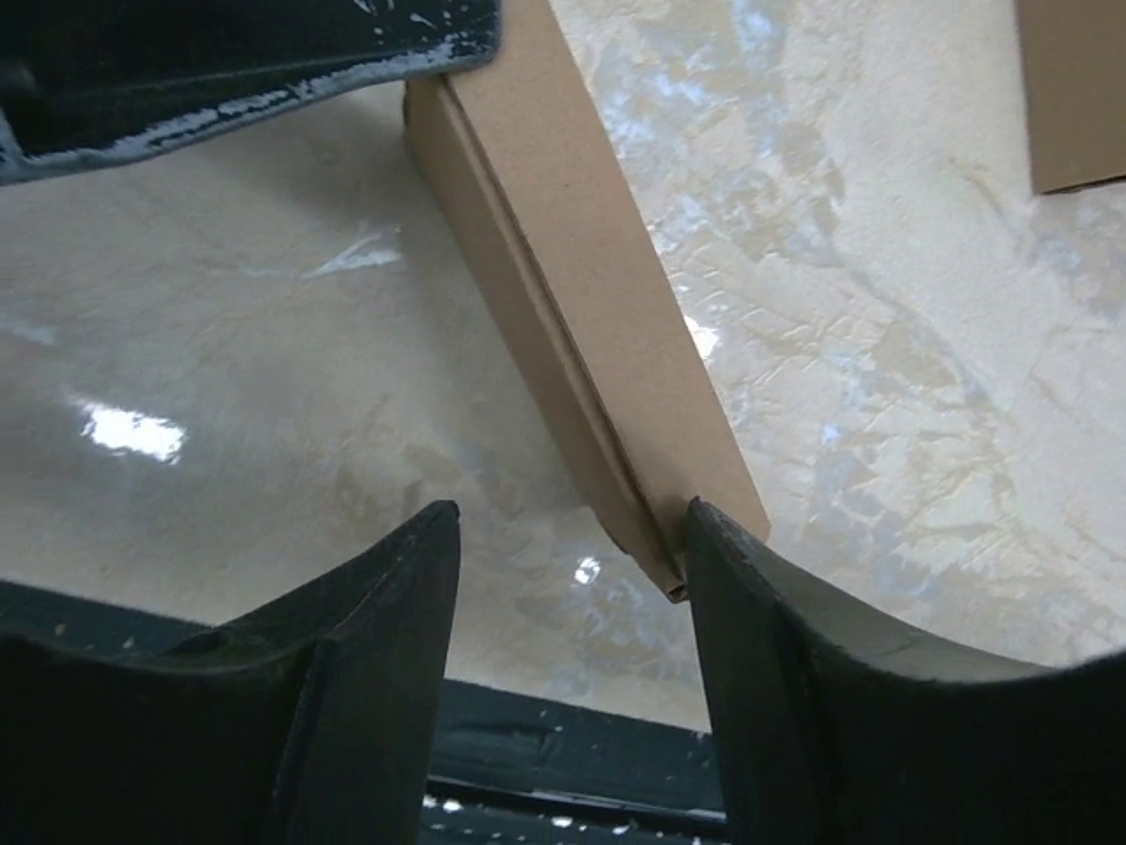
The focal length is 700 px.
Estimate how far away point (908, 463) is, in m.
0.273
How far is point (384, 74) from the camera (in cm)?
11.3
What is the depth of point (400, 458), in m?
0.216
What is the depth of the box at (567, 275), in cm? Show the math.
Real span ≈ 10.2 cm
Opposite edges: (477, 71), (684, 538)
Span in pixels = √((684 - 477)² + (538 - 71)²) = 511 px
Distance from the camera = focal length · real span / span in pixels = 700 · 10.2 / 511 = 14.0 cm
